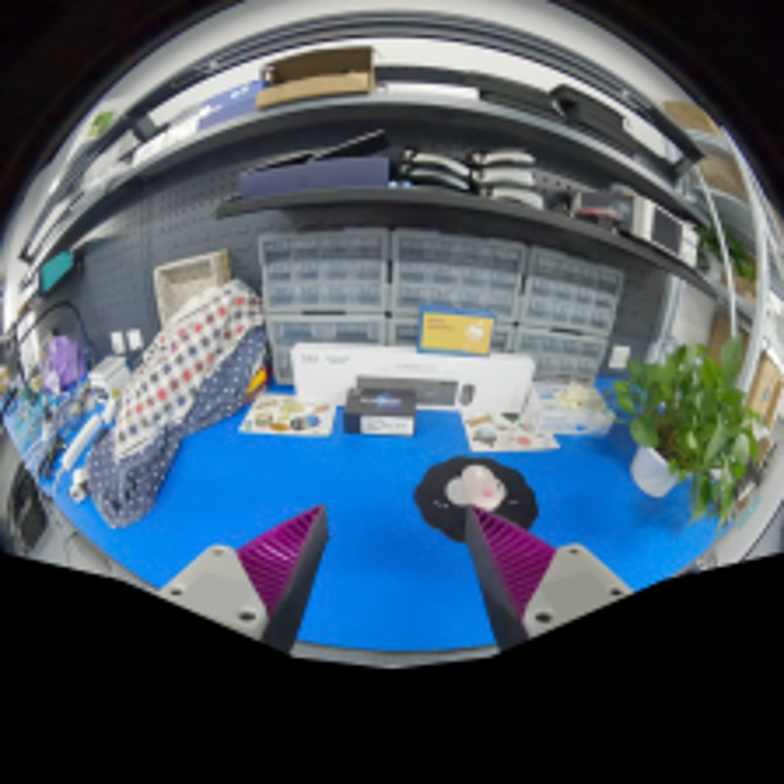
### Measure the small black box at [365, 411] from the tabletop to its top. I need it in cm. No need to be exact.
6

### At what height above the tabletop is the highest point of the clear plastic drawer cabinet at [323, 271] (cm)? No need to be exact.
37

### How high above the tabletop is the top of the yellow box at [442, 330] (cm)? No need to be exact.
23

